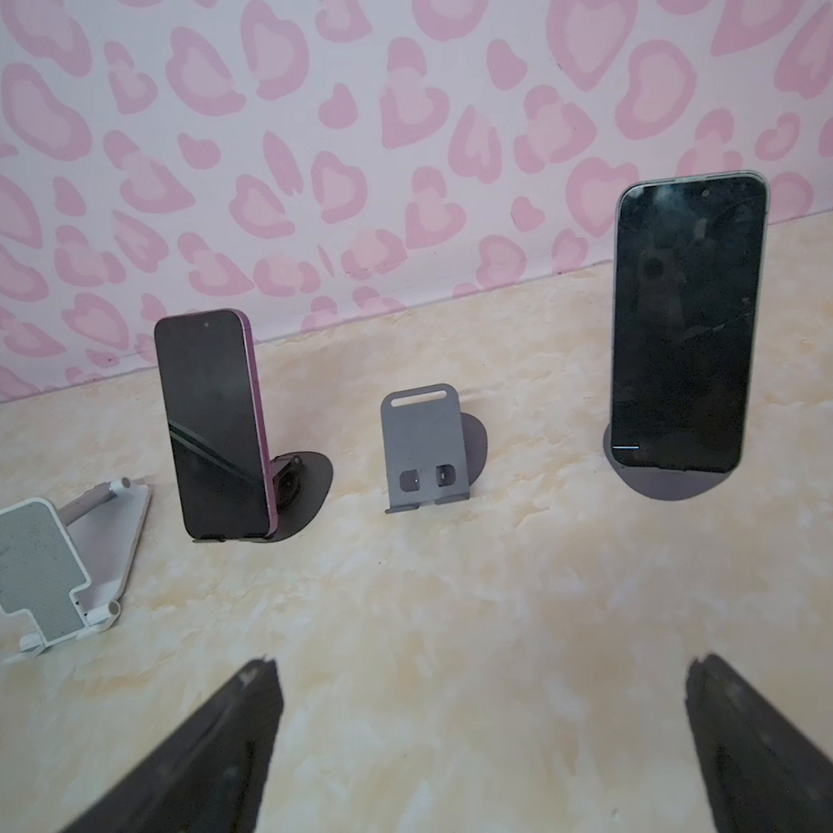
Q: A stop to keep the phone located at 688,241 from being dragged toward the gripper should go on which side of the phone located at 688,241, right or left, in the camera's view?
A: left
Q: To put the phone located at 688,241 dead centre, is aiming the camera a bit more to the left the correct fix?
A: no
